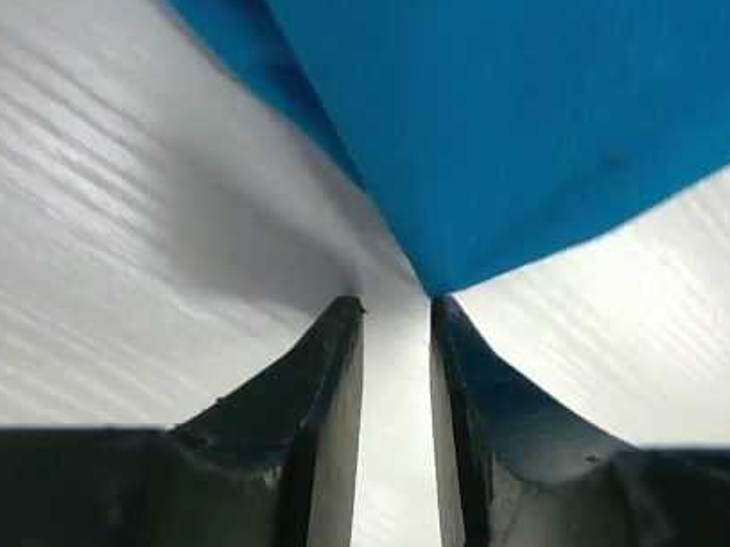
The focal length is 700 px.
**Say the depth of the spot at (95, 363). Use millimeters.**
144 millimeters

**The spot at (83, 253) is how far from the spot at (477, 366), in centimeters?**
7.5 centimeters

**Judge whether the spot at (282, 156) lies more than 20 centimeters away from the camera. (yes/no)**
No

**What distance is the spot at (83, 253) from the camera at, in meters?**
0.129 meters

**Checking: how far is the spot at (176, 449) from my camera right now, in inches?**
1.6 inches

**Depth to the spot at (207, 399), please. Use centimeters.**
15.5 centimeters

